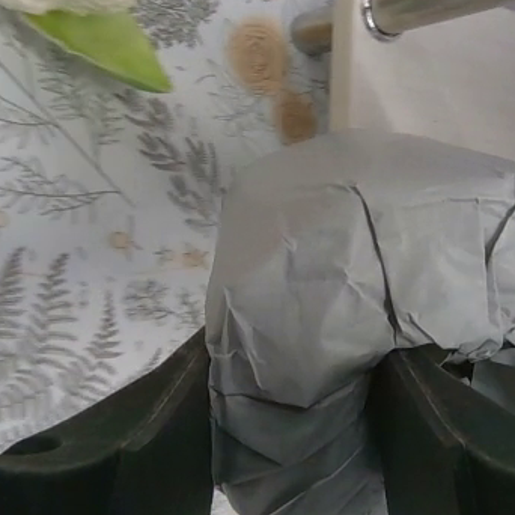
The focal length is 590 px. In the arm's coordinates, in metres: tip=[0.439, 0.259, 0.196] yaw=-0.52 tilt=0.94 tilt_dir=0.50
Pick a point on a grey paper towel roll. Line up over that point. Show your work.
Grey paper towel roll: pixel (426, 312)
Going straight down, the gripper lands at: (97, 264)
Error right in the picture ~ 0.008 m
Error up in the picture ~ 0.010 m (as if seen from straight overhead; perspective puts the point's pixel below the landing spot)
Picture right, in the arm's axes = (cos(yaw), sin(yaw)) = (cos(-0.52), sin(-0.52)) = (0.868, -0.497)
Picture up, in the arm's axes = (-sin(yaw), cos(yaw)) = (0.497, 0.868)
Move = error right * picture right + error up * picture up = 0.008 * (0.868, -0.497) + 0.010 * (0.497, 0.868) = (0.012, 0.005) m
Target = tip + move = (0.439, 0.259) + (0.012, 0.005) = (0.451, 0.264) m
Length of the move = sqrt(0.012**2 + 0.005**2) = 0.013 m
Lined up already (within 0.02 m)? 0.013 < 0.02, so yes
